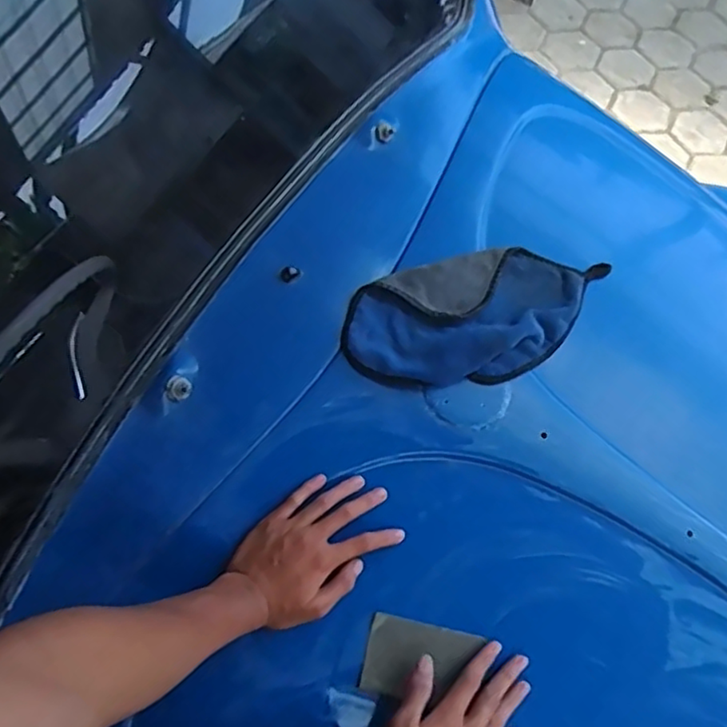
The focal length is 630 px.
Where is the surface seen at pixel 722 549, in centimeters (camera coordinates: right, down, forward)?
(37.7, 19.5, 66.4)

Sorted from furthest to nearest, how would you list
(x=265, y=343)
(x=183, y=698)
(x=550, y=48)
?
(x=550, y=48) → (x=265, y=343) → (x=183, y=698)

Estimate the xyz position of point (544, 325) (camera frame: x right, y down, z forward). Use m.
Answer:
(0.201, -0.042, 0.703)

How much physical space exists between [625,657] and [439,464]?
0.258 meters

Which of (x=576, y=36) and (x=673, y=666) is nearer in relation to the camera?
(x=673, y=666)

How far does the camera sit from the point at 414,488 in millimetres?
637

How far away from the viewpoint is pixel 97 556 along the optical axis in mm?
593

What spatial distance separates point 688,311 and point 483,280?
28.2 cm

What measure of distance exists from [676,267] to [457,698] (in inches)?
23.54

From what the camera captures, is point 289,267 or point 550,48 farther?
point 550,48

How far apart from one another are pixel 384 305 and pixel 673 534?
385 millimetres

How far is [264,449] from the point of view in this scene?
636 millimetres

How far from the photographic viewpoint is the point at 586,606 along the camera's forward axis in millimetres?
630

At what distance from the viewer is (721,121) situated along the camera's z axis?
201.2 cm

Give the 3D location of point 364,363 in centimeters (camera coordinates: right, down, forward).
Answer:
(0.1, 0.0, 66.4)

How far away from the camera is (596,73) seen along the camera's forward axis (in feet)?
6.858

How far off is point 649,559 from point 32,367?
0.851m

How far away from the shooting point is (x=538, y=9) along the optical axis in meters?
2.182

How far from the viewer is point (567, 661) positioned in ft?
2.004

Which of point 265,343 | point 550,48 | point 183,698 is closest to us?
point 183,698

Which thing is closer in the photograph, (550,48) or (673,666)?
(673,666)

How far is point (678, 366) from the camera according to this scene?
74.6 cm

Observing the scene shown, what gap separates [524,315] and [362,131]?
29.8cm
